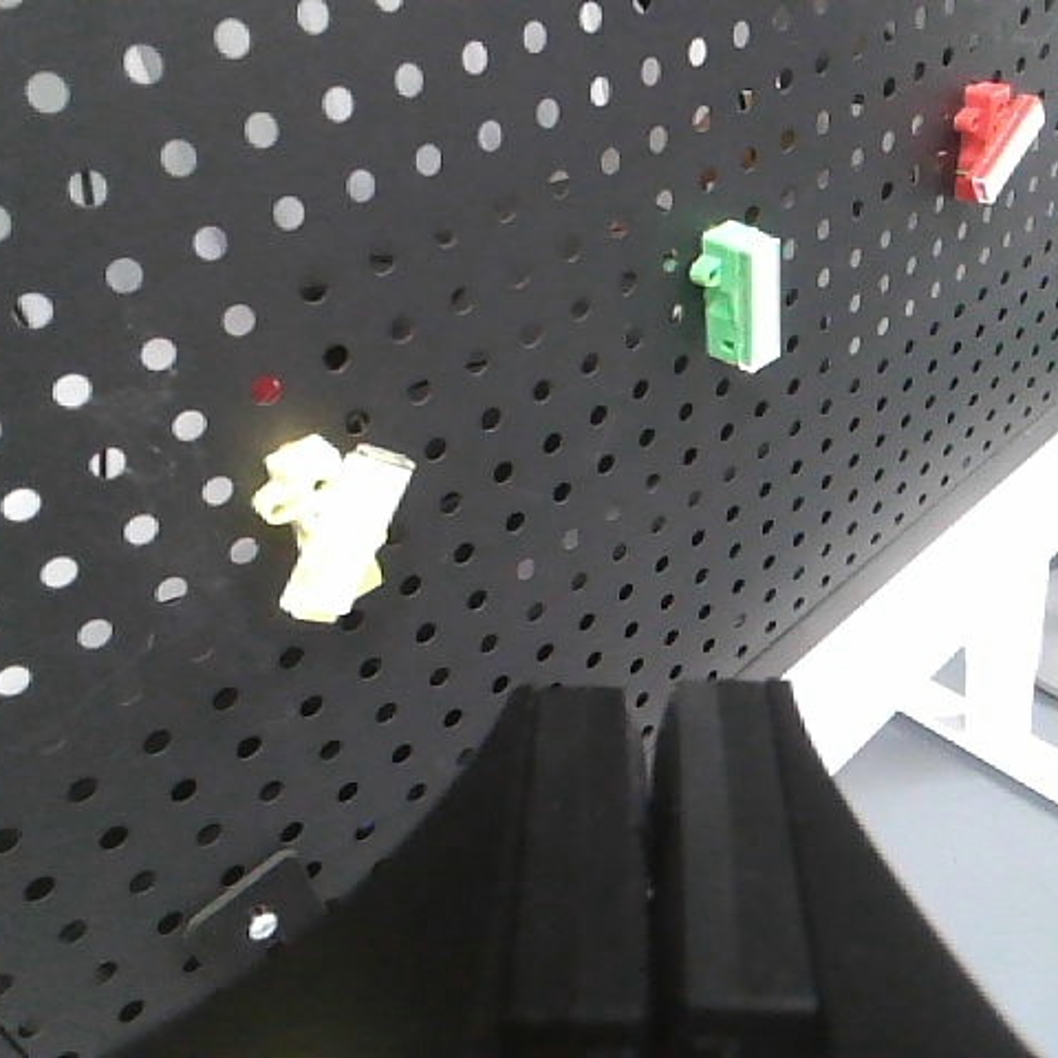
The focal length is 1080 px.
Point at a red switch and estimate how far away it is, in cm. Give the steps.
Pixel: (999, 122)
Endpoints: (957, 131), (1021, 156)
Apparent size = √((1021 − 957)² + (156 − 131)²) = 69 px
True size ≈ 2.2 cm
Distance = focal length × true size / apparent size = 1080 × 2.2 / 69 = 34.4 cm
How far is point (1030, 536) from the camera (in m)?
0.476
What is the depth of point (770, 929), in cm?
7.3
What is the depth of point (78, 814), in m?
0.227
